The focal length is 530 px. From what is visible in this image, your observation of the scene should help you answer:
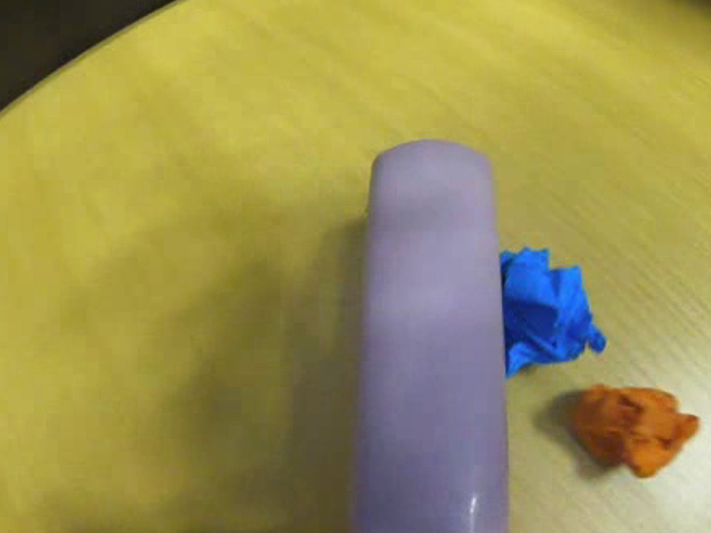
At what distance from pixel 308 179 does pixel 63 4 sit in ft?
0.798

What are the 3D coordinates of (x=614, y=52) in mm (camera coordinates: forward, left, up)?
(233, -134, 135)

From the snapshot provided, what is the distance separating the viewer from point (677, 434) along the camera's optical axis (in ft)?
0.442

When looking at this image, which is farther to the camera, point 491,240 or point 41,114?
point 41,114

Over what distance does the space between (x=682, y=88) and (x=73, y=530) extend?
0.375 m

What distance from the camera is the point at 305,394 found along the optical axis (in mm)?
180

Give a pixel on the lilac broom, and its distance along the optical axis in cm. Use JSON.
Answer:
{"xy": [430, 363], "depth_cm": 11.5}

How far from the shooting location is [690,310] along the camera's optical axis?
168 millimetres

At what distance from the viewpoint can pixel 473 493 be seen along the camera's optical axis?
9.9 centimetres

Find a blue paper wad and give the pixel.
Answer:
(544,310)

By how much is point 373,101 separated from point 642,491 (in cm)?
22.1

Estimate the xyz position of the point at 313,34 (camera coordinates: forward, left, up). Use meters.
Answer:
(0.270, 0.028, 0.150)

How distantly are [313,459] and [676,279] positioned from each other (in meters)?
0.158

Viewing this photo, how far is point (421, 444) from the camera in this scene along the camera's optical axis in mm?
105

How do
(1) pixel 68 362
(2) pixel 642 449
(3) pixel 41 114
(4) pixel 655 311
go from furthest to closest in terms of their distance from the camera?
1. (3) pixel 41 114
2. (1) pixel 68 362
3. (4) pixel 655 311
4. (2) pixel 642 449

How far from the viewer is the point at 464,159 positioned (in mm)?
145

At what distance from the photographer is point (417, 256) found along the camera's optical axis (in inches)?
5.09

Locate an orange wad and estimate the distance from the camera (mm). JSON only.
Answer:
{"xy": [630, 425], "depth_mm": 139}

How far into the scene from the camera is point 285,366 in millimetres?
186

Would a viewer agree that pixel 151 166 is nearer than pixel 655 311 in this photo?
No
